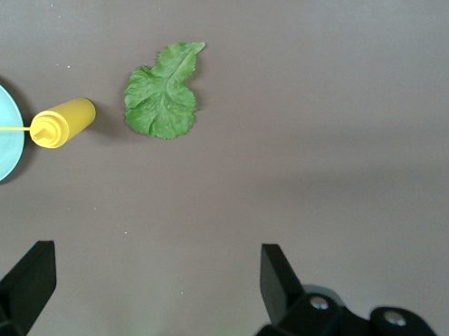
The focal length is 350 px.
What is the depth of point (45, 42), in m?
0.546
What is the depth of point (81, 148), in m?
0.579
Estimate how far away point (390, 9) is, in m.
0.524
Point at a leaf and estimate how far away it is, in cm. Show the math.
Location: (160, 104)
Edge pixels: (155, 136), (168, 46)
Span in the image = √((168 - 155)² + (136 - 46)²) = 91 px
Actual span ≈ 14.4 cm
Depth = focal length · actual span / span in the image = 350 · 14.4 / 91 = 55.4 cm
